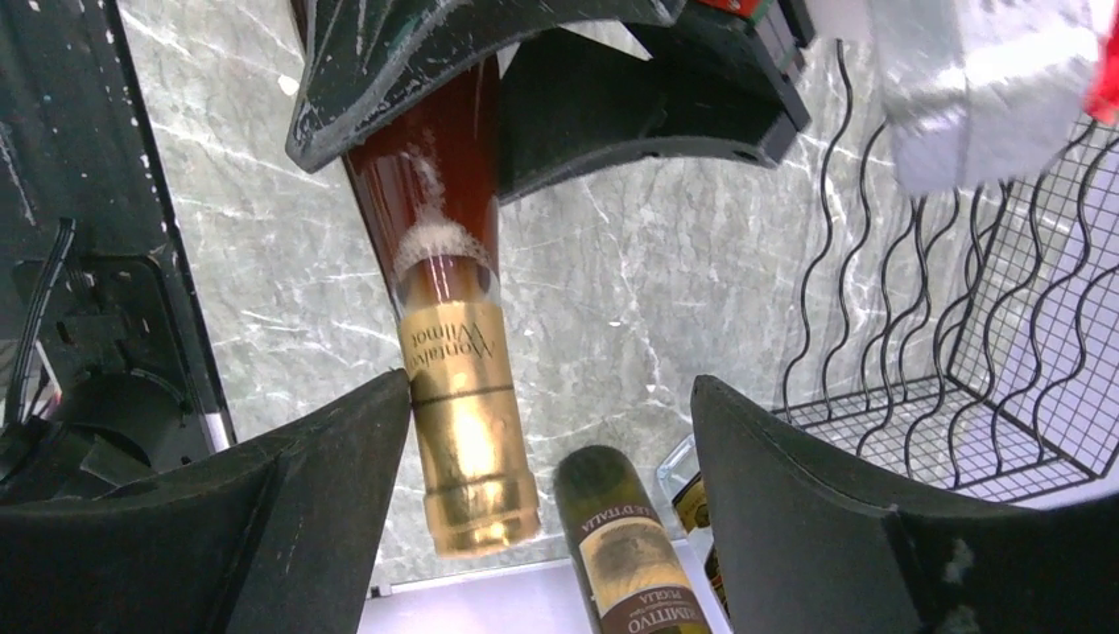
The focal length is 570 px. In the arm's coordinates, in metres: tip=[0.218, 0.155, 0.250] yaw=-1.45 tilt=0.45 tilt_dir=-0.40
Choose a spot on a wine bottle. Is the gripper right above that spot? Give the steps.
Wine bottle: pixel (639, 597)
Spot straight below the gripper: (471, 167)
Gap right in the image ≈ 0.076 m
Gap up in the image ≈ -0.247 m
Image right, in the arm's axes = (cos(yaw), sin(yaw)) = (cos(-1.45), sin(-1.45)) = (0.121, -0.993)
Image up, in the arm's axes = (-sin(yaw), cos(yaw)) = (0.993, 0.121)
Move = gap right × image right + gap up × image up = 0.076 × (0.121, -0.993) + (-0.247) × (0.993, 0.121) = (-0.236, -0.105) m
Goal = tip + move = (0.218, 0.155) + (-0.236, -0.105) = (-0.018, 0.050) m
Length of the move = √((-0.236)² + (-0.105)²) = 0.258 m
Lined up (within 0.02 m)? 0.258 ≥ 0.02, so no
